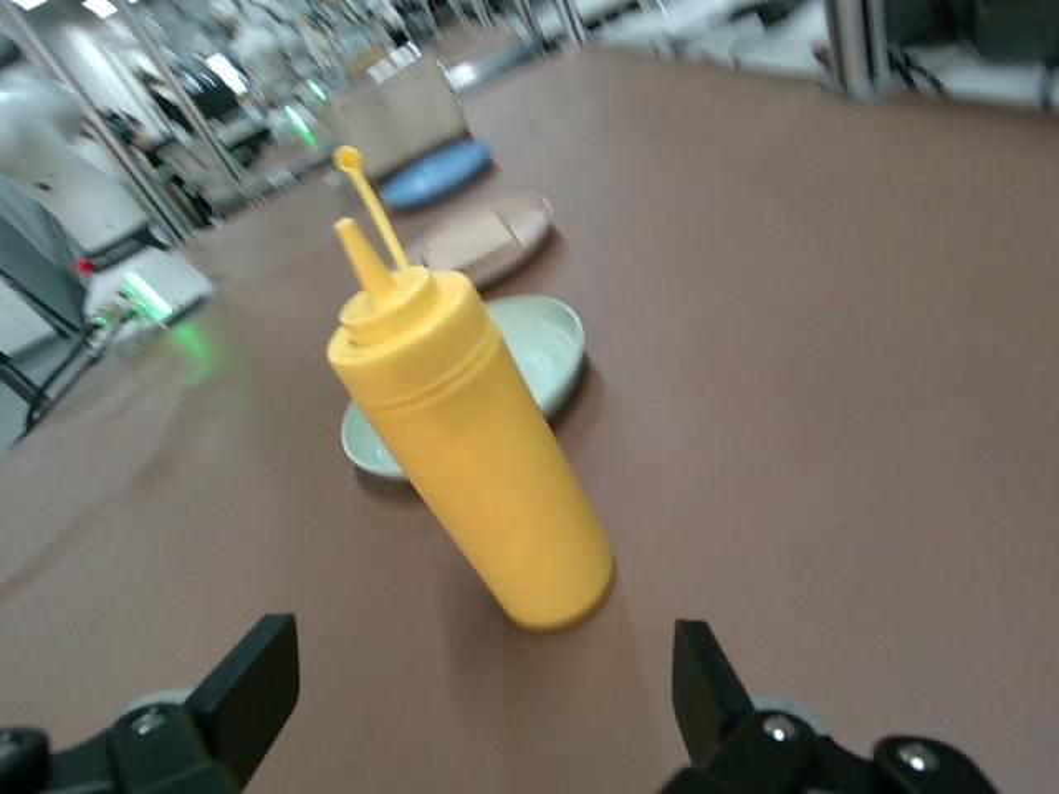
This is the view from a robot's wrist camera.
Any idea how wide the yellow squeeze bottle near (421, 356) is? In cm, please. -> 5.5cm
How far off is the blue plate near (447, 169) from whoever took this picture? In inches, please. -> 40.2in
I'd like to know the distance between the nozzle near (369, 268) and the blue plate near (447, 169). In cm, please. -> 88.0cm
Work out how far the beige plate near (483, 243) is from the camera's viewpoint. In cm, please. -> 69.6cm
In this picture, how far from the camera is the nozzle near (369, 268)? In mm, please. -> 207mm
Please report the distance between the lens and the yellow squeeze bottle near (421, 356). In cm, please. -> 20.2cm
